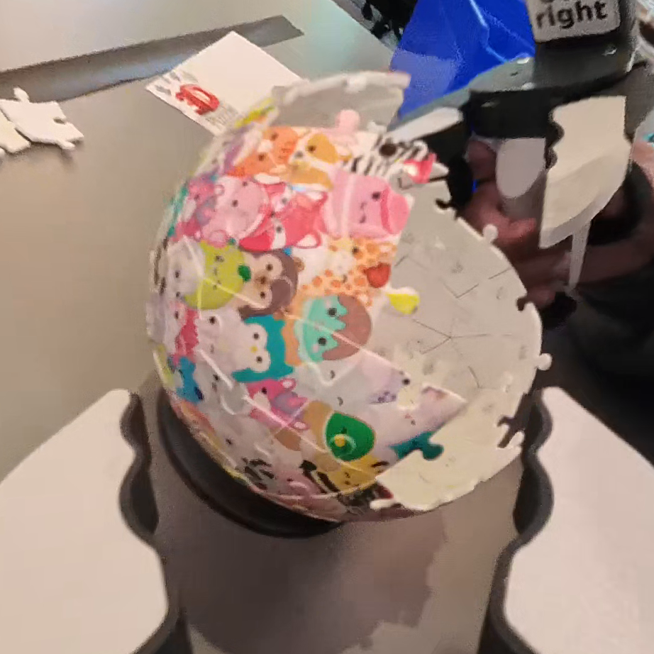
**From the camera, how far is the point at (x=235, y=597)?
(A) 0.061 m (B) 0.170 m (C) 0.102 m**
B

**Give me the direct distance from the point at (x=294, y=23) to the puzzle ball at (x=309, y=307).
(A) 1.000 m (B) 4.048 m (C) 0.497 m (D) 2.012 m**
C

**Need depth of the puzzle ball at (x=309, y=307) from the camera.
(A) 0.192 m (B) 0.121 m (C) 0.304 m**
B

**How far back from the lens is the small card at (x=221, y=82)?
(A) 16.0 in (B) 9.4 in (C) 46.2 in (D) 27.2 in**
A

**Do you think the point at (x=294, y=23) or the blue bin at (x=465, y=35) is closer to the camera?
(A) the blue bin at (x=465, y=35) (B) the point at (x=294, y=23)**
A

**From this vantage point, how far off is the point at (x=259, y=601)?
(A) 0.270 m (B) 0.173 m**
B

